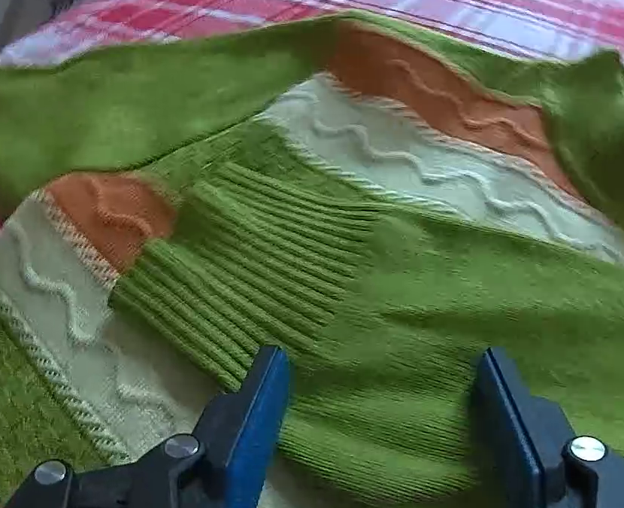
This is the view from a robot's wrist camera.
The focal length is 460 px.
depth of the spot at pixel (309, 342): 0.116 meters
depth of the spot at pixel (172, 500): 0.064 meters
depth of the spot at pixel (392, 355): 0.111 meters
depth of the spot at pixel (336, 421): 0.104 meters
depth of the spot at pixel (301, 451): 0.099 meters
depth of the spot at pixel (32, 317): 0.129 meters
